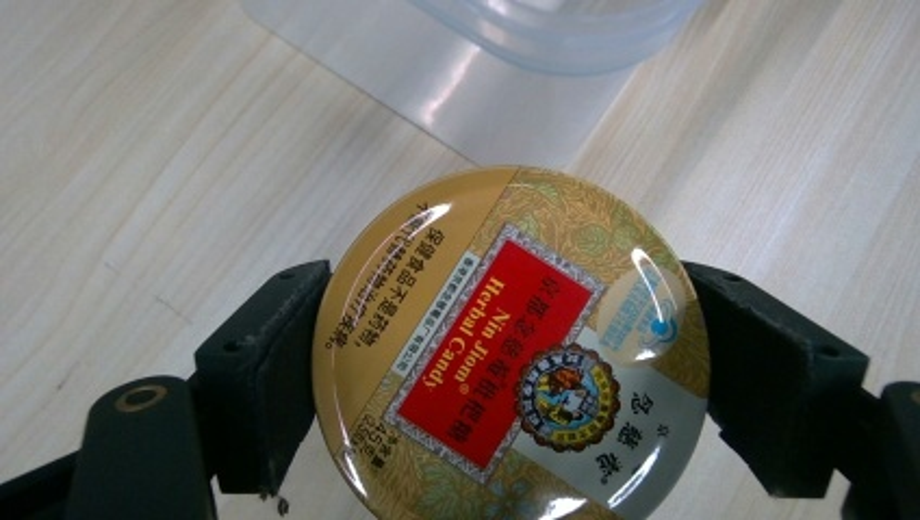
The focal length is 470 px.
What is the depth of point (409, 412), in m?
0.078
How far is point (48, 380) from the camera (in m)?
0.183
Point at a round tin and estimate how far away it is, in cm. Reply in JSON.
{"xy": [513, 352], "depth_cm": 7.9}
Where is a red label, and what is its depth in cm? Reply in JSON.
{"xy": [526, 304], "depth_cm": 8.0}
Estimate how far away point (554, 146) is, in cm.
20.3
